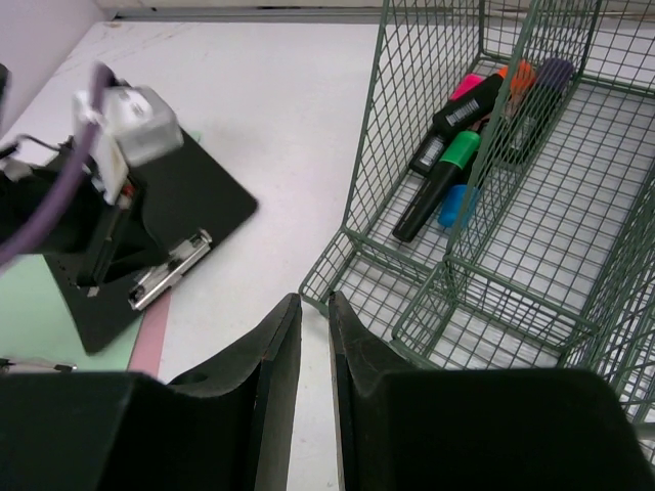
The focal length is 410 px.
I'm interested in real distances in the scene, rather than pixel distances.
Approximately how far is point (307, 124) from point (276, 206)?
103 mm

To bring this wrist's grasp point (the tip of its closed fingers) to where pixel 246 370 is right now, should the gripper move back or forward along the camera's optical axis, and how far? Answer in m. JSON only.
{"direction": "back", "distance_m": 0.071}

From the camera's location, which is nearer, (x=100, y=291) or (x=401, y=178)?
(x=401, y=178)

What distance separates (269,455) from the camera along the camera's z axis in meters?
0.08

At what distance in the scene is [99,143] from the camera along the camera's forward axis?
0.830ft

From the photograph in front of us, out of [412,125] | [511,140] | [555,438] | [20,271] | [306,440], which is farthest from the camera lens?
[20,271]

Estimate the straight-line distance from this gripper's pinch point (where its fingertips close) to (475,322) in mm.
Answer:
191

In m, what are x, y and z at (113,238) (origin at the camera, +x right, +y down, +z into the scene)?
(-0.156, -0.007, 0.289)

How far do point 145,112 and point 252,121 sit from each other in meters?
0.22

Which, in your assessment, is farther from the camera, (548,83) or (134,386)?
(548,83)

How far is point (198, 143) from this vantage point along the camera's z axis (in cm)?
47.2

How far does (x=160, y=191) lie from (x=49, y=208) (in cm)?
21.4

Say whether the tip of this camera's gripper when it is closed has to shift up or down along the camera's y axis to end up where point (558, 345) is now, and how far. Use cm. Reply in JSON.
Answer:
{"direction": "down", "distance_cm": 4.7}

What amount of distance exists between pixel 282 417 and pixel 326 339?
235mm

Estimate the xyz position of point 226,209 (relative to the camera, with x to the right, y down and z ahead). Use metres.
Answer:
(-0.105, -0.040, 0.415)

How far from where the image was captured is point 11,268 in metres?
0.48

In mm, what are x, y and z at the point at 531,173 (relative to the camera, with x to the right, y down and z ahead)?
(169, -63, 335)

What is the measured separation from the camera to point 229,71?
0.52 meters

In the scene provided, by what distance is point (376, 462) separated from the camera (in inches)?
1.53

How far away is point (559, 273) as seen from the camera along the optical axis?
11.67 inches

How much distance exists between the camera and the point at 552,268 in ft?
0.98

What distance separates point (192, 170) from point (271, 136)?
98 mm

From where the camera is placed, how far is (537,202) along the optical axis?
324 mm

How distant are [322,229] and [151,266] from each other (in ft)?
0.52

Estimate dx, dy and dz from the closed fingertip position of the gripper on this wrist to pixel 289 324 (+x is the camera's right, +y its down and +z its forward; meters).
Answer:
(-0.006, 0.001, -0.040)

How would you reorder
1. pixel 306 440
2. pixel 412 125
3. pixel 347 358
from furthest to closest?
pixel 412 125 → pixel 306 440 → pixel 347 358

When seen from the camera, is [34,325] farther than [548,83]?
Yes
